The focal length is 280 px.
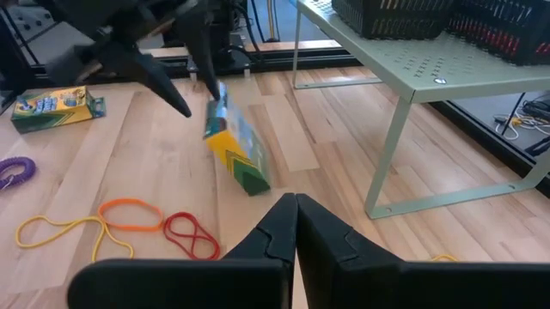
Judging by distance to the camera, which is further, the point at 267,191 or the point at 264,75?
the point at 264,75

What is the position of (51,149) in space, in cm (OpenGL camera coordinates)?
(-30.8, 0.9, -38.3)

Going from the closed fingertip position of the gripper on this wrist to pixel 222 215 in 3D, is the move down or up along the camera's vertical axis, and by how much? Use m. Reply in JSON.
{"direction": "down", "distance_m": 0.046}

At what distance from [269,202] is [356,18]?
0.747 feet

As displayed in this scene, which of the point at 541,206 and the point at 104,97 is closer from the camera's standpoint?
the point at 541,206

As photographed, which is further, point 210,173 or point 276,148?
point 276,148

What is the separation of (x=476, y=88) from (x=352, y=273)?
0.238 metres

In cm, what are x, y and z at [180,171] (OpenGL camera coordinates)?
(-11.7, -1.9, -35.6)

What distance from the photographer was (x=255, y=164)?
30.2cm

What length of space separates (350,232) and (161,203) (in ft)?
0.930

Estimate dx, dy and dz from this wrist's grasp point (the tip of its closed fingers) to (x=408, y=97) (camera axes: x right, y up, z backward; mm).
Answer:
(96, 65, -107)

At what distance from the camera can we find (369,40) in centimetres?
29.7

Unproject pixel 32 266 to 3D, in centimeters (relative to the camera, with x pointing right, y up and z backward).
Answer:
(-22.1, -10.2, -25.4)

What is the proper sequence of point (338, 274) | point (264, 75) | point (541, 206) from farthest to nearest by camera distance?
point (264, 75) > point (541, 206) > point (338, 274)

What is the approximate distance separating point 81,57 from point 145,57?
52mm

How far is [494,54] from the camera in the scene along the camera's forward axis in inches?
10.56

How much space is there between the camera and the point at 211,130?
0.260 meters

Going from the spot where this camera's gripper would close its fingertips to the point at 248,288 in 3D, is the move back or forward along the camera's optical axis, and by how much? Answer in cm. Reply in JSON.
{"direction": "back", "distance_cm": 7.6}

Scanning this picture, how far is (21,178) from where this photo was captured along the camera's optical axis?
0.334 m

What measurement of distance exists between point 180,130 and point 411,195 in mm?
330

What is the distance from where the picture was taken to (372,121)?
455mm

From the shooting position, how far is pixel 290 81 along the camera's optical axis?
1.854 ft

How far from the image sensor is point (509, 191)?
33.6cm

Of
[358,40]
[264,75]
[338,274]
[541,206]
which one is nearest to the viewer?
[338,274]

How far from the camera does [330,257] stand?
6.1cm

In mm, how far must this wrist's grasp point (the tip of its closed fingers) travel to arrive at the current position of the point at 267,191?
224
